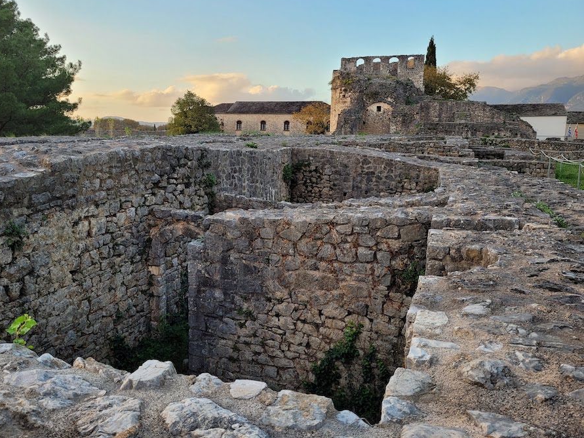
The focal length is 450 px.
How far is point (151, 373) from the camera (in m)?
2.371
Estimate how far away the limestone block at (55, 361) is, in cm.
262.3
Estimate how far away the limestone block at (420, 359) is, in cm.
234.8
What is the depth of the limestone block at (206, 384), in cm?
234.6
